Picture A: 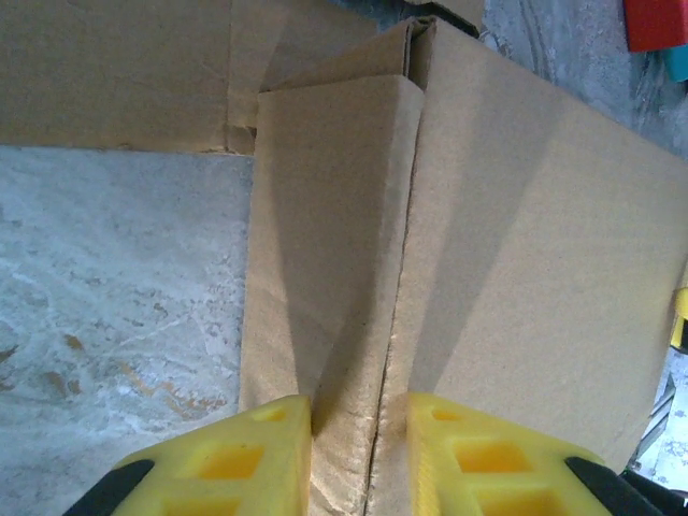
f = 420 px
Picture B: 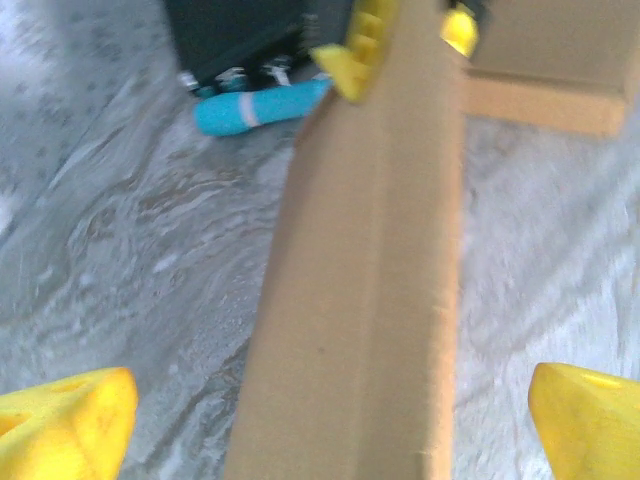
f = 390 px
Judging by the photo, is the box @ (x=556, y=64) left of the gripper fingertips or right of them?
Right
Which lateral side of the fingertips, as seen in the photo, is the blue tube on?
Left
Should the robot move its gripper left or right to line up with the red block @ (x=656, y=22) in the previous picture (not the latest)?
Right
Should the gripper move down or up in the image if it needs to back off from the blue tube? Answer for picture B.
Down
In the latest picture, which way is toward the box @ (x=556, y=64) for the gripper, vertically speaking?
Up
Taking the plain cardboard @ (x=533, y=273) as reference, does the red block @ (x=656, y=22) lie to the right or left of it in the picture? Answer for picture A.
Right
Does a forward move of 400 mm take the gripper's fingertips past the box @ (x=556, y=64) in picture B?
Yes
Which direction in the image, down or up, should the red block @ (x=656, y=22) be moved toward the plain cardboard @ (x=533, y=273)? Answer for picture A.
Down
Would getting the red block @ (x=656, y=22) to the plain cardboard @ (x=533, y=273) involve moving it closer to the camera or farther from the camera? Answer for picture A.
Closer
